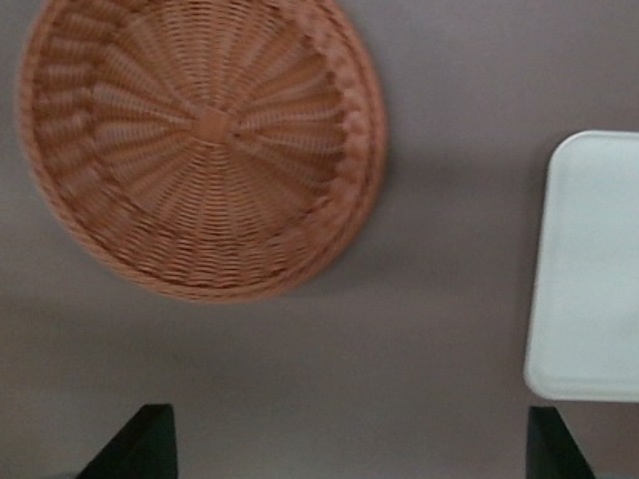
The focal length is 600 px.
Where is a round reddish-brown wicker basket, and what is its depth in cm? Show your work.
Location: (200, 103)
Endpoints: (20, 116), (384, 116)
Span in pixels = 384 - 20 = 364 px
True span ≈ 28.9 cm
Distance from the camera = focal length · true span / span in pixels = 600 · 28.9 / 364 = 47.6 cm
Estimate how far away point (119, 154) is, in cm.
51.9
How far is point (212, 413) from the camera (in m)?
0.611
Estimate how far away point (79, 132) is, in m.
0.505
